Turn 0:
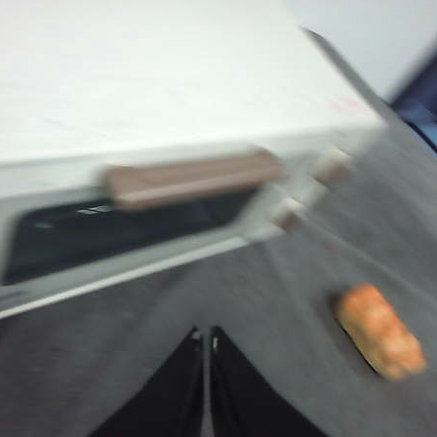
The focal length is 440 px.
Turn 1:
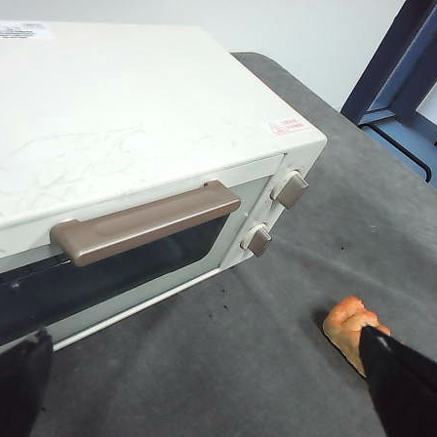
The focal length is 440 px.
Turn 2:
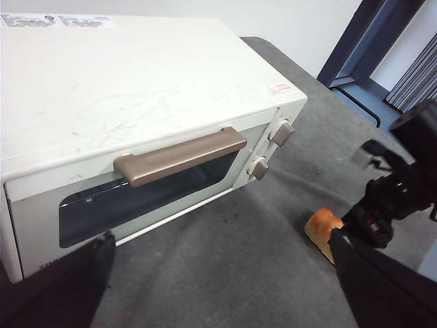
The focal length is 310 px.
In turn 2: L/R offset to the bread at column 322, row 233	Right: 16cm.
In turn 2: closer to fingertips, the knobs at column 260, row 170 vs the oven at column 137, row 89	The oven.
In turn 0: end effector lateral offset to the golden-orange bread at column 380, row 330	Right: 19cm.
